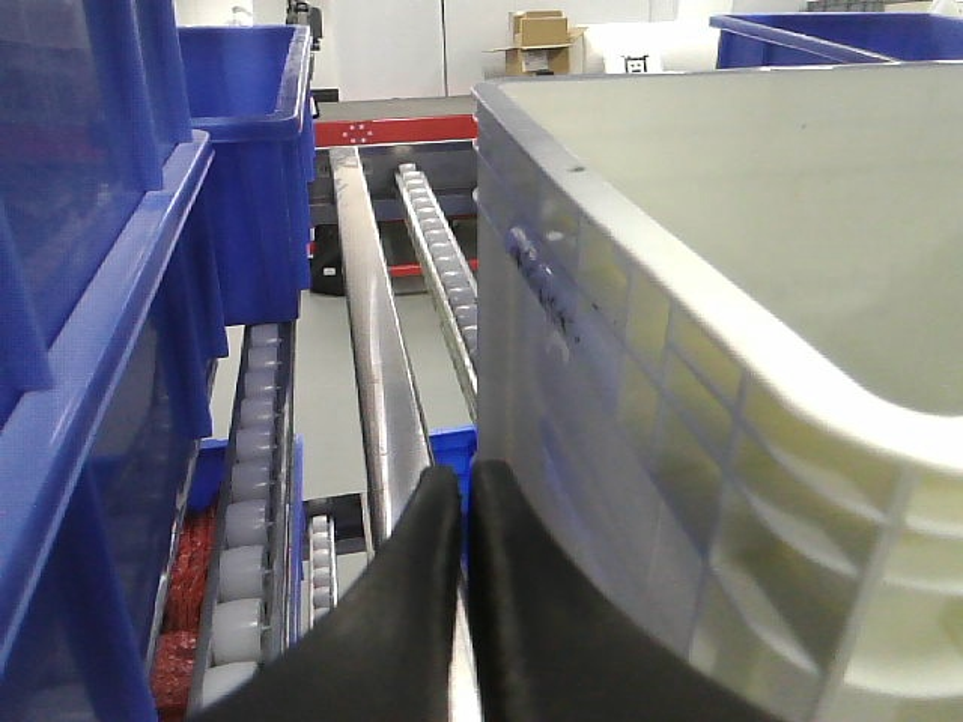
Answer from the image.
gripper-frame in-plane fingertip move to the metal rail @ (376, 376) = left: 5.3 cm / down: 14.6 cm
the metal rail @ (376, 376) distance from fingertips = 39.2 cm
